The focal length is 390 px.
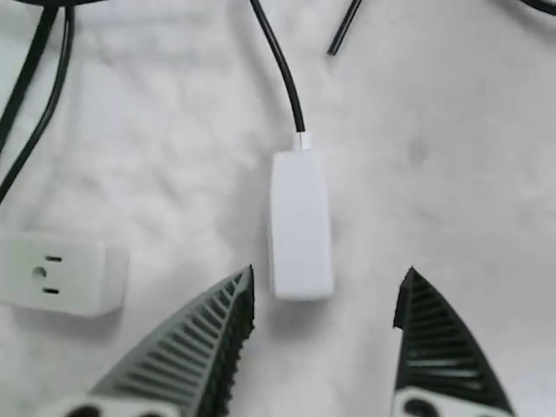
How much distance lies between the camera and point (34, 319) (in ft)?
0.589

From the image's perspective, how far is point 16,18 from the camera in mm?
193

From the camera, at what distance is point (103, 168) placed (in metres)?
0.178

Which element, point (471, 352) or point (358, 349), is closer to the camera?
point (471, 352)

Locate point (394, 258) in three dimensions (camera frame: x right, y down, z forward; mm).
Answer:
(47, 20, 159)

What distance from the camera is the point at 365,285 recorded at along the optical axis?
0.160 m

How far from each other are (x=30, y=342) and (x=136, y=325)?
5.3cm

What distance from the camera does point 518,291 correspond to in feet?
0.498

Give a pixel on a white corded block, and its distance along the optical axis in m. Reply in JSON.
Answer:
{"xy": [301, 225], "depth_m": 0.137}

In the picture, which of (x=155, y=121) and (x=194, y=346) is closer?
(x=194, y=346)

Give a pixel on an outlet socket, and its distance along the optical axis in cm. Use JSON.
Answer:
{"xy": [56, 273], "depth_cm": 15.5}

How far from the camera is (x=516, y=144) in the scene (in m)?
0.155

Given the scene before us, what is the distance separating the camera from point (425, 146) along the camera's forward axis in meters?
0.160

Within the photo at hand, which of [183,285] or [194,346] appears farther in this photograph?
[183,285]

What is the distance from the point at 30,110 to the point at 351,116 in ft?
0.490

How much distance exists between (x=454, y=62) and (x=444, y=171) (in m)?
0.045

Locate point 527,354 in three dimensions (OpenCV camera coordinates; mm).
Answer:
(95, 56, 150)

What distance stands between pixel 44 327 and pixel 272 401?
10.8cm

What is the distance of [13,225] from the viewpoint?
0.184 metres
